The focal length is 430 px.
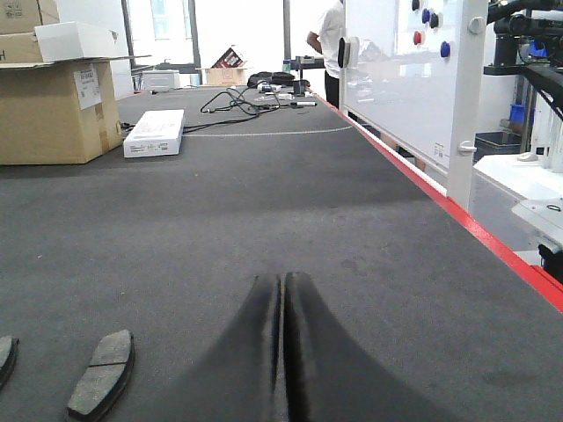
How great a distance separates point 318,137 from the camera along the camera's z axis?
4.339ft

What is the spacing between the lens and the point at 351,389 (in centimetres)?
6.6

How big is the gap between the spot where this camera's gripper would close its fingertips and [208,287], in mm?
410

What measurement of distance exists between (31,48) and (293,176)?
692mm

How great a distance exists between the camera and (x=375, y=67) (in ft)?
4.42

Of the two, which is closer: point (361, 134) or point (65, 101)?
point (65, 101)

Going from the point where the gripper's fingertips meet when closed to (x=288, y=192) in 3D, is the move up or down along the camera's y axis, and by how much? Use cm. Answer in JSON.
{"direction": "up", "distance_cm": 3.8}

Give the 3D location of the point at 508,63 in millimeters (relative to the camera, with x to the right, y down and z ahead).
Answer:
(738, -433, 1418)

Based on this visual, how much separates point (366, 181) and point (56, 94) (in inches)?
29.85

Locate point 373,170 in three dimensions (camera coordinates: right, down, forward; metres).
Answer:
(0.205, -0.058, 0.963)

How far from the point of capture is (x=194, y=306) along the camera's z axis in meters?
0.48

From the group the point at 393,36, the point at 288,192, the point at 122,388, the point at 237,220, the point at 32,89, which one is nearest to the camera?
the point at 122,388

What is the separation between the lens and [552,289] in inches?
19.04

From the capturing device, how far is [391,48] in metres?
1.17

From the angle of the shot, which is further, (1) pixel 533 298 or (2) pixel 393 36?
(2) pixel 393 36

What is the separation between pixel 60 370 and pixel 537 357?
419mm

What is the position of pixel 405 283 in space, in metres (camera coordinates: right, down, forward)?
(0.144, 0.101, 0.506)

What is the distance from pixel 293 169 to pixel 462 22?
17.89 inches

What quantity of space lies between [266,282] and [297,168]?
901 mm

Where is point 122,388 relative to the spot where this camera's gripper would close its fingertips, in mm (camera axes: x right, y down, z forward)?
(-130, 127, 240)

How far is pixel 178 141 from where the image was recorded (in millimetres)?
1185

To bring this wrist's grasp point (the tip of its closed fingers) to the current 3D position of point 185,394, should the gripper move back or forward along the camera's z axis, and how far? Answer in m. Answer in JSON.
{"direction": "back", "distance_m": 0.055}

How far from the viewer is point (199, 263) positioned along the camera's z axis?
57.3cm

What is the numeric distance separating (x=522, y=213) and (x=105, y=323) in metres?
1.43

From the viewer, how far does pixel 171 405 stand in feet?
0.20

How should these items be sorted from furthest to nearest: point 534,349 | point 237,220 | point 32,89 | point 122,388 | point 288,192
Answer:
1. point 32,89
2. point 288,192
3. point 237,220
4. point 534,349
5. point 122,388

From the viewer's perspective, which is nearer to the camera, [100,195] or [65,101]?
[100,195]
